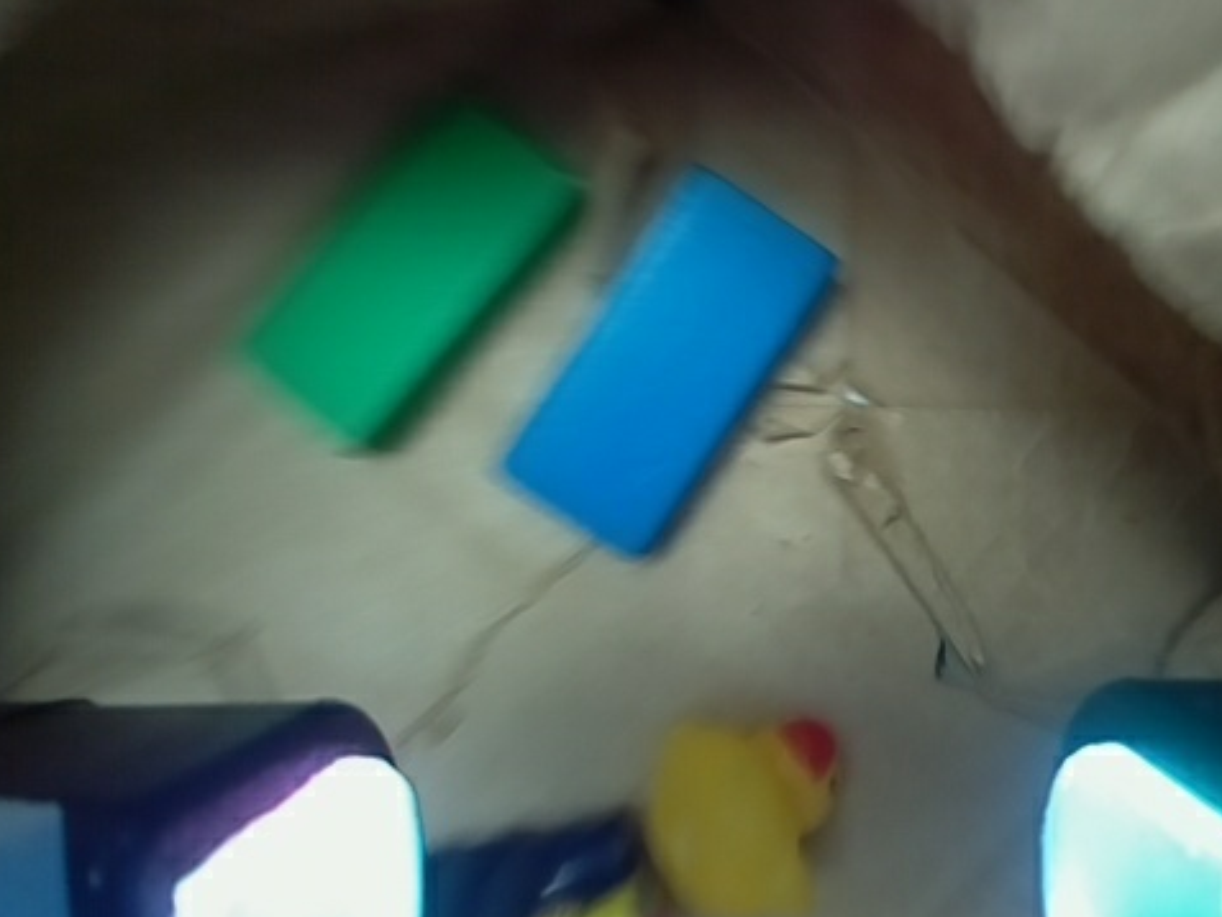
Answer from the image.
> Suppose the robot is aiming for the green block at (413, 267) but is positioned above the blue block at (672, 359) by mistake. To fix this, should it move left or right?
left
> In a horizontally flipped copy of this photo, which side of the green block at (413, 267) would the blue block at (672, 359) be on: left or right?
left
